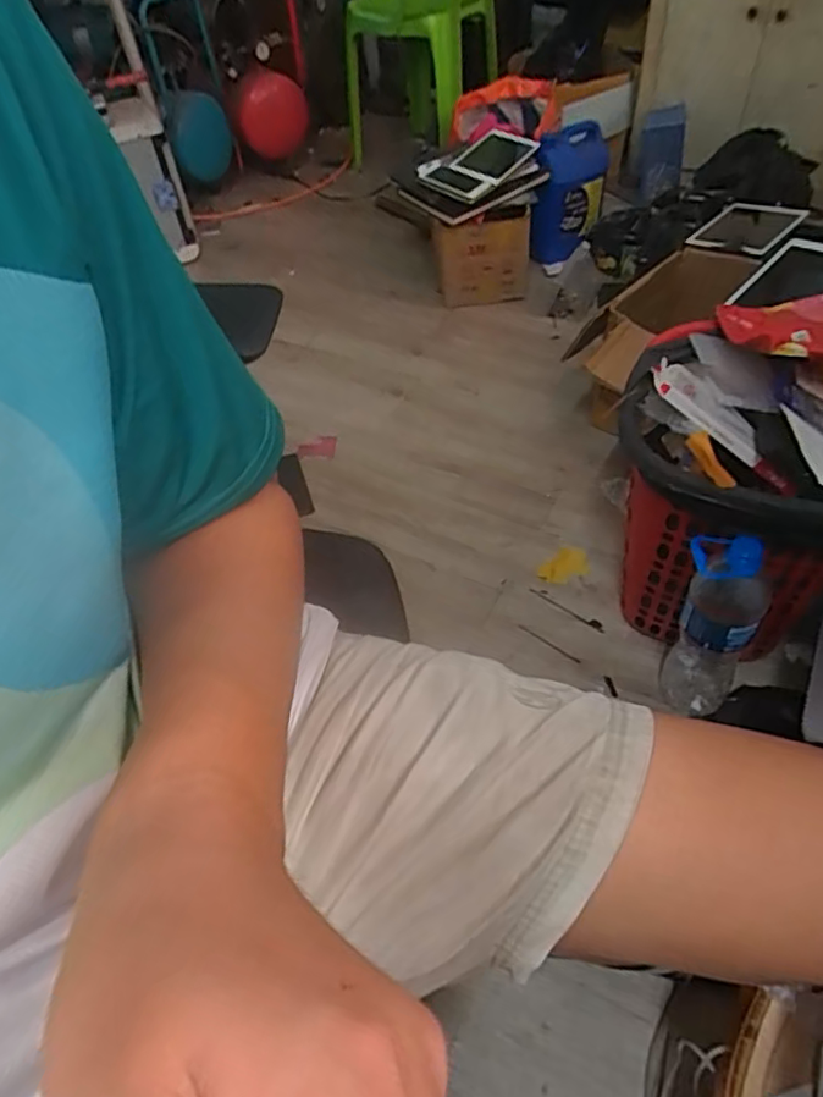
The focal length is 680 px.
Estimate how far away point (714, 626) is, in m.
0.791
